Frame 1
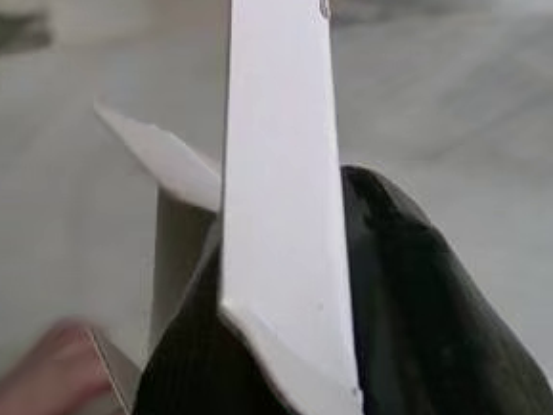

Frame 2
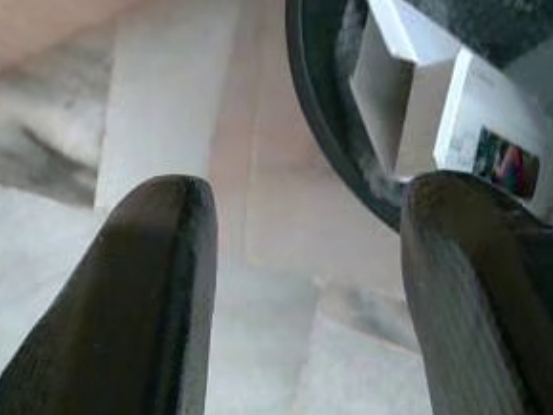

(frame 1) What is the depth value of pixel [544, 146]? Around 67.3 cm.
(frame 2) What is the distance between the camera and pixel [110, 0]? Around 61.4 cm.
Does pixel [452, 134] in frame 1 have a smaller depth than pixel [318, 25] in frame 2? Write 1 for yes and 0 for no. 0
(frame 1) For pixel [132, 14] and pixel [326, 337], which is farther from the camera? Pixel [132, 14].
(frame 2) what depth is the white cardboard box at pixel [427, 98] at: Around 40.8 cm.
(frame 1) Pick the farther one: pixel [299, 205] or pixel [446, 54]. Pixel [446, 54].
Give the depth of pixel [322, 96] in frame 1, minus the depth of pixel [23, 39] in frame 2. -54.5 cm.
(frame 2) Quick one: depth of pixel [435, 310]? Around 8.8 cm.
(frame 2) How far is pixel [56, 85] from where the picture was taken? Around 75.0 cm.
